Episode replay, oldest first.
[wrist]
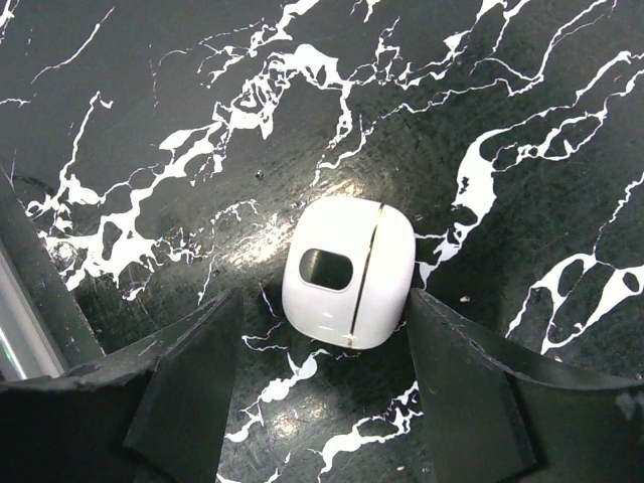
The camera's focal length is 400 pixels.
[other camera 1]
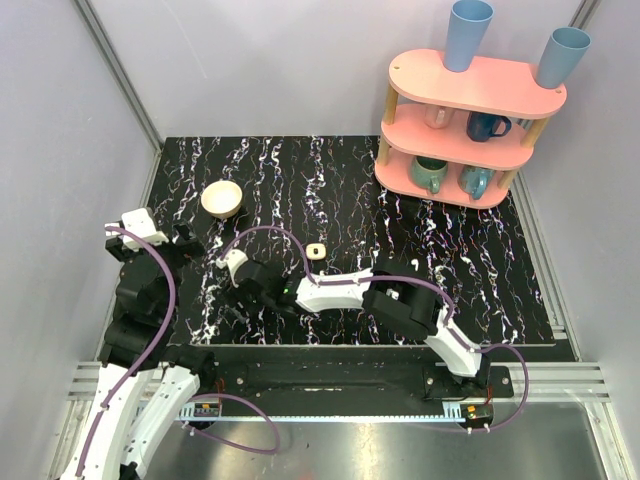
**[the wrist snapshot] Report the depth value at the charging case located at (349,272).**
134mm

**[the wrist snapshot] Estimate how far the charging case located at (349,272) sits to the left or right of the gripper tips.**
right 10mm

